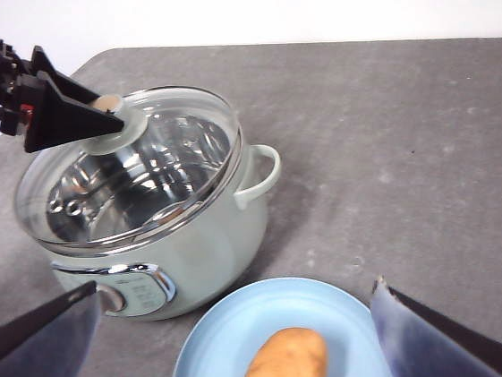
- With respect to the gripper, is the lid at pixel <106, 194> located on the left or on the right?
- Left.
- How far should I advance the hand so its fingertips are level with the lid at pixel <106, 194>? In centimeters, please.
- Around 33.9cm to go.
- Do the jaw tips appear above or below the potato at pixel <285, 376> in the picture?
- In the picture, the jaw tips are above the potato at pixel <285, 376>.
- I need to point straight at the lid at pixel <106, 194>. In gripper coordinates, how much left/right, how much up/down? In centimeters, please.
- You'd move 15.2cm left and 8.0cm down.
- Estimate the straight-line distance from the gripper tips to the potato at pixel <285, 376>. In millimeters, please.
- Approximately 55mm.
